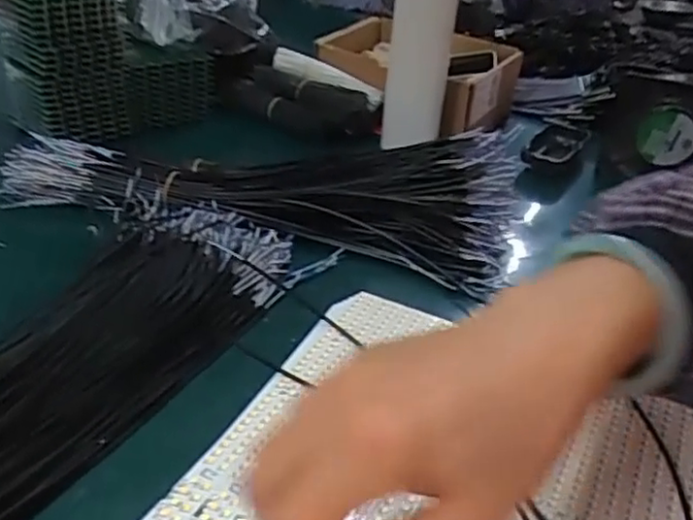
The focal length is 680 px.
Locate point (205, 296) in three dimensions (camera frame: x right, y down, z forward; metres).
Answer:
(-0.104, 0.027, 0.498)

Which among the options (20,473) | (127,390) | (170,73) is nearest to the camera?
(20,473)

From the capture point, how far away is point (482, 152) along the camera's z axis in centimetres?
61.3

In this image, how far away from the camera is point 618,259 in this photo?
27.6 centimetres

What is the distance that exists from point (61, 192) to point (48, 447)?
33.1 cm

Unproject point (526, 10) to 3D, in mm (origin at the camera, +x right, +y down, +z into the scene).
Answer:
(318, -442, 1206)

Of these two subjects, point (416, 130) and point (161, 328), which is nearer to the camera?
point (161, 328)

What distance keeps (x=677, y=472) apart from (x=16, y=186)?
590 mm

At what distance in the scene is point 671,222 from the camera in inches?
11.66

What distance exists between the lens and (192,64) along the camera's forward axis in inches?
32.31

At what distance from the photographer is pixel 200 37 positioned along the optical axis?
0.809 meters

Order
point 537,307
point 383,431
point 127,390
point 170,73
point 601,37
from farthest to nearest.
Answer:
point 601,37 > point 170,73 > point 127,390 > point 537,307 > point 383,431

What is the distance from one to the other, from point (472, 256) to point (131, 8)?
52.5 cm

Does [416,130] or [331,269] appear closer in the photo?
[331,269]

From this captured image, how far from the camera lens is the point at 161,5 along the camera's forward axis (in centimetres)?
76.1

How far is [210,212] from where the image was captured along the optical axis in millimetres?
594

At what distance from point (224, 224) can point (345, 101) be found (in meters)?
0.297

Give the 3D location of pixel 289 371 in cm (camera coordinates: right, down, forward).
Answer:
(-3.5, 6.9, 42.1)

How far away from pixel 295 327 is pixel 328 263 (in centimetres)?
10.5

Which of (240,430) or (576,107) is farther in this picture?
(576,107)

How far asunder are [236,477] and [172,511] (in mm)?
35

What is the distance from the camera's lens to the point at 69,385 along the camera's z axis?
0.396 metres

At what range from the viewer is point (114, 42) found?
29.52 inches
